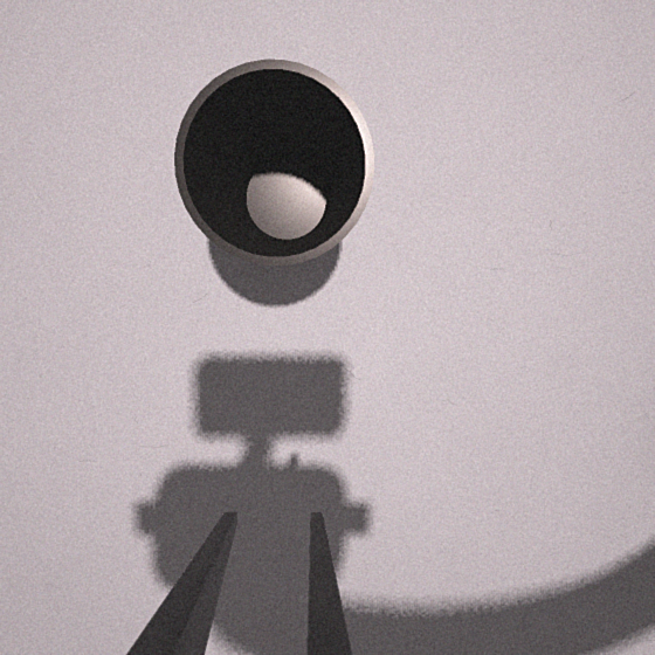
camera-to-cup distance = 10.2 inches
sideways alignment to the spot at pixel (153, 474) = left: 3.2 inches
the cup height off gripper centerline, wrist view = up: 4.8 inches
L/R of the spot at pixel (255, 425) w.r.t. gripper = left
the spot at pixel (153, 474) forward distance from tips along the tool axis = 5.9 inches
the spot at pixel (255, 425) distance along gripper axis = 5.9 inches
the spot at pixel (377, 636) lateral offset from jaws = right: 1.9 inches
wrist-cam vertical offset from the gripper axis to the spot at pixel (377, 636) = down: 6.1 inches
